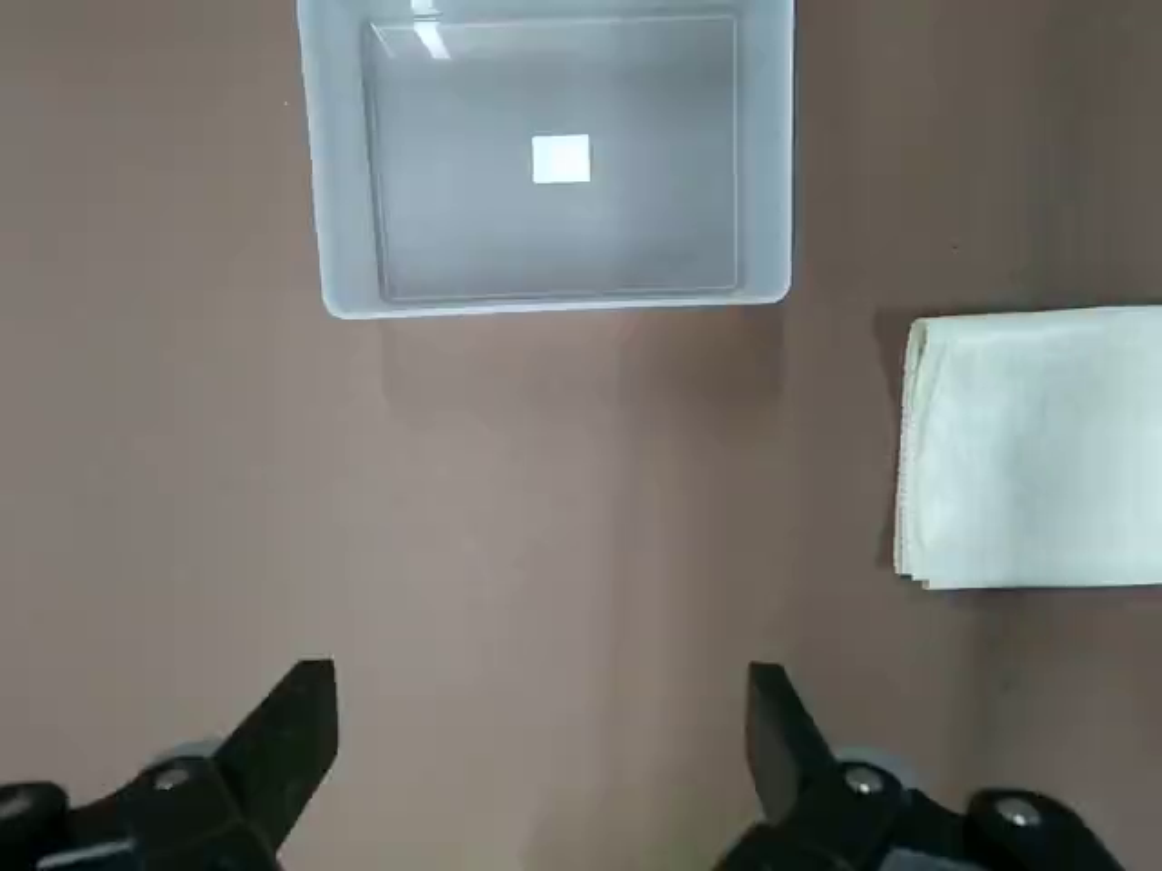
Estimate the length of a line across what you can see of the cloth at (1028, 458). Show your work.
Real span ≈ 23.7 cm
Endpoints: (1028, 314), (1028, 585)
Apparent span = 585 - 314 = 271 px
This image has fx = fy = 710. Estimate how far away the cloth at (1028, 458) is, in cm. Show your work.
Depth = focal length · real span / apparent span = 710 · 23.7 / 271 = 62.1 cm
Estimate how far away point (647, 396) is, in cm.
59.6
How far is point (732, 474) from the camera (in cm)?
60.8
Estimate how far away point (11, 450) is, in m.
0.600
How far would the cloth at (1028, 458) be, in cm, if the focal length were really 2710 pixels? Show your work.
Depth = focal length · real span / apparent span = 2710 · 23.7 / 271 = 237.0 cm
